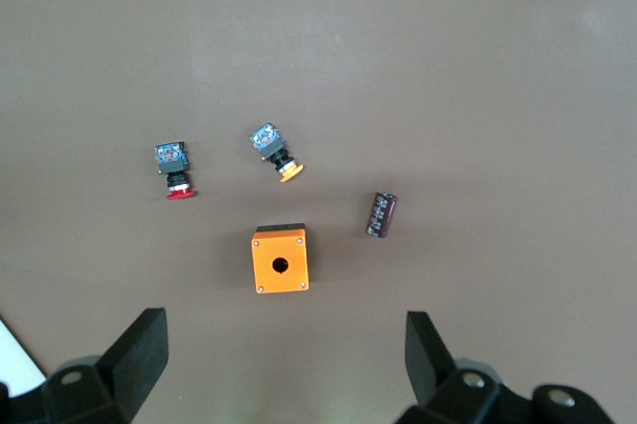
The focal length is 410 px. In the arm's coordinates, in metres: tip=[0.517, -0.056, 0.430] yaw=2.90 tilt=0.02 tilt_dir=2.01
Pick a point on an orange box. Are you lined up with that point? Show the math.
Orange box: pixel (280, 258)
Going straight down, the gripper lands at: (303, 175)
Error right in the picture ≈ -0.033 m
Error up in the picture ≈ -0.108 m
Picture right, in the arm's axes = (cos(yaw), sin(yaw)) = (cos(2.90), sin(2.90)) = (-0.971, 0.239)
Picture up, in the arm's axes = (-sin(yaw), cos(yaw)) = (-0.239, -0.971)
Move = error right × picture right + error up × picture up = -0.033 × (-0.971, 0.239) + (-0.108) × (-0.239, -0.971) = (0.058, 0.097) m
Goal = tip + move = (0.517, -0.056) + (0.058, 0.097) = (0.575, 0.041) m
Length of the move = √(0.058² + 0.097²) = 0.113 m
Lined up (within 0.02 m)? 0.113 ≥ 0.02, so no
